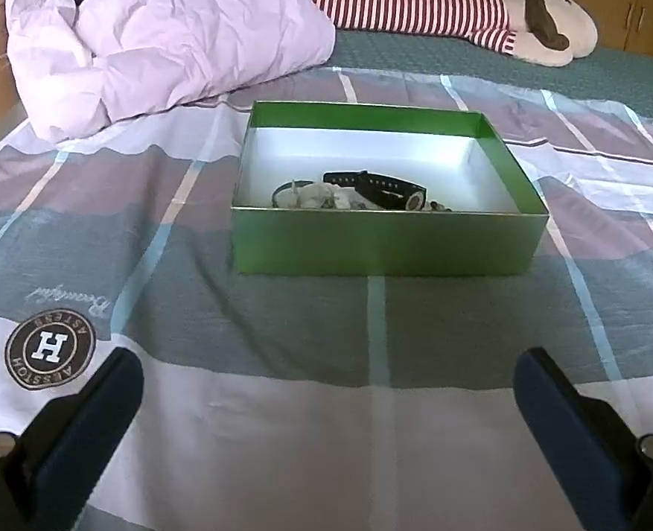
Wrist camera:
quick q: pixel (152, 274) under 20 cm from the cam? nope
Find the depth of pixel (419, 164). 53.5 cm
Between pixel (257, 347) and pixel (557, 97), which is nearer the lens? pixel (257, 347)
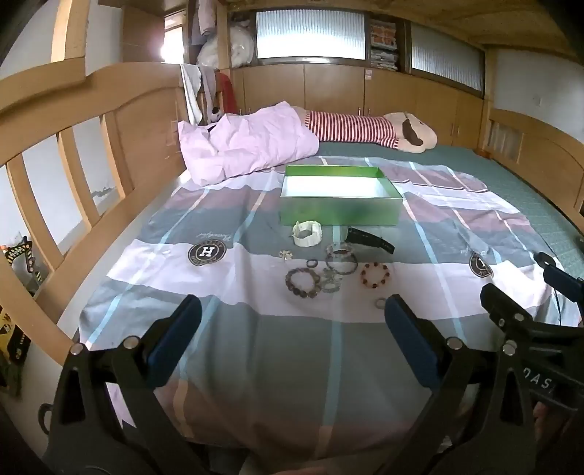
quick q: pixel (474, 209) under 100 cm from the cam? yep
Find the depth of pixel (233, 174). 71.7 cm
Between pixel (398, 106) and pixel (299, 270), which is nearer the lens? pixel (299, 270)
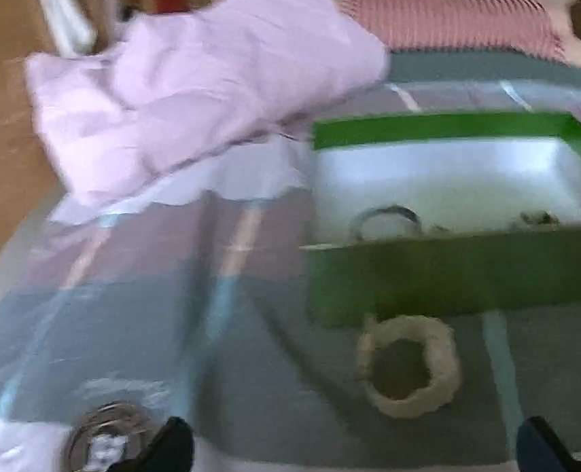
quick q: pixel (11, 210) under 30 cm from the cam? nope
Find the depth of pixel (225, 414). 23.8 cm
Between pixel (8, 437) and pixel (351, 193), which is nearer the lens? pixel (8, 437)
